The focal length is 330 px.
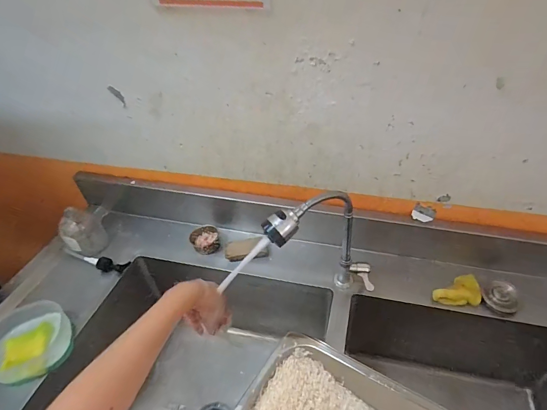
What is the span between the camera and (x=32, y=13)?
94.4 centimetres

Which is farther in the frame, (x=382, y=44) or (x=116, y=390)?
(x=382, y=44)

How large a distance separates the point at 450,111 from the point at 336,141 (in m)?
0.218

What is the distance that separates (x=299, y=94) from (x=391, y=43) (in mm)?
186

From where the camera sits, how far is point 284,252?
0.817 m

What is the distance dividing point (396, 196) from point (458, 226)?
17.2 cm

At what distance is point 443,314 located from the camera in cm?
82.3

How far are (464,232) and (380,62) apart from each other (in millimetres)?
447

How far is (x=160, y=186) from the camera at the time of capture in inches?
35.61

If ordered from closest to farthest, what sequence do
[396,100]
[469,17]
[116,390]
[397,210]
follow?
[116,390] → [469,17] → [396,100] → [397,210]

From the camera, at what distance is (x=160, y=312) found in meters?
0.428

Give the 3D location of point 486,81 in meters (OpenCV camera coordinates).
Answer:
(0.352, -0.203, 0.511)

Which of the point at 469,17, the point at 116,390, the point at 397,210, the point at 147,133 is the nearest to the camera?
the point at 116,390

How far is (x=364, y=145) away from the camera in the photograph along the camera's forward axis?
663 mm

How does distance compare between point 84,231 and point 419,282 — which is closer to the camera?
point 419,282

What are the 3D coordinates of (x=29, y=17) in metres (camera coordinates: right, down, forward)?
(-0.632, -0.493, 0.943)

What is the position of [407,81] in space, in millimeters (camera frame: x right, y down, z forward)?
(232, -214, 551)

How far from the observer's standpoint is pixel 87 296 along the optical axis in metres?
0.786

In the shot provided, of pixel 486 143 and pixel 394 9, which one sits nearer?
pixel 394 9

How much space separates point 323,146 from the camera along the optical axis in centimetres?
68.8

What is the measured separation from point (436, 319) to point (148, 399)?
76.0cm

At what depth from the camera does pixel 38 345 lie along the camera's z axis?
0.683 metres

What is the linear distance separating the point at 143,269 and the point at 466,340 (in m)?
0.844
